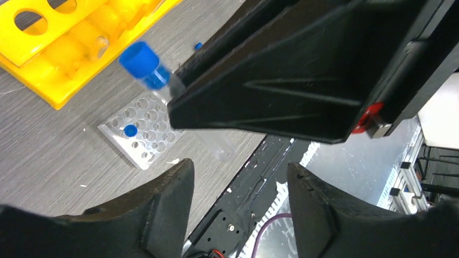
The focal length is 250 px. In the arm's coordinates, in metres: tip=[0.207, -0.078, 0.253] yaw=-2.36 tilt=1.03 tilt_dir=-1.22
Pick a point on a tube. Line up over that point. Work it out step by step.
Tube: at (149, 68)
Going straight down, the gripper lands at: (140, 150)
Offset right in the picture ≈ -0.060 m (measured in the arm's xy plane; from this camera angle, the point appears right of the landing spot)
Offset up in the picture ≈ 0.041 m
Picture right, in the arm's axes = (cos(yaw), sin(yaw)) = (cos(-2.36), sin(-2.36)) = (-0.710, -0.704)
Picture up, in the arm's axes = (-sin(yaw), cos(yaw)) = (0.704, -0.710)
Move = offset right × picture right + offset up × picture up = -0.060 × (-0.710, -0.704) + 0.041 × (0.704, -0.710) = (0.071, 0.013) m
Goal = tip + move = (0.207, -0.078) + (0.071, 0.013) = (0.278, -0.065) m
Length of the move = √(0.071² + 0.013²) = 0.072 m
Lined up to begin with (within 0.02 m)? 0.072 ≥ 0.02, so no
